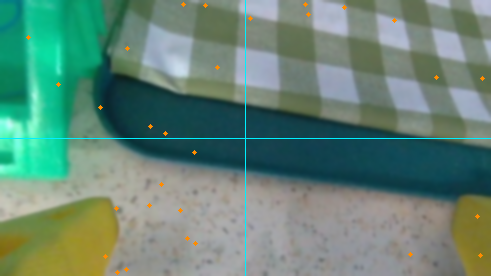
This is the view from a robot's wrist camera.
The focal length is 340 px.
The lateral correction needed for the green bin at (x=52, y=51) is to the left.
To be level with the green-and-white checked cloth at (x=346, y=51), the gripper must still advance 5.3 inches.
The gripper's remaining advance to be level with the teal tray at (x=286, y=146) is 3.1 inches.
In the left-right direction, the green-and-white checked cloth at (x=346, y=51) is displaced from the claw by 1.6 inches right.
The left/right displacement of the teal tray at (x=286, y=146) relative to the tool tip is 0.1 inches right.
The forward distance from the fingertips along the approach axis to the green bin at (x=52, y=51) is 1.0 inches.
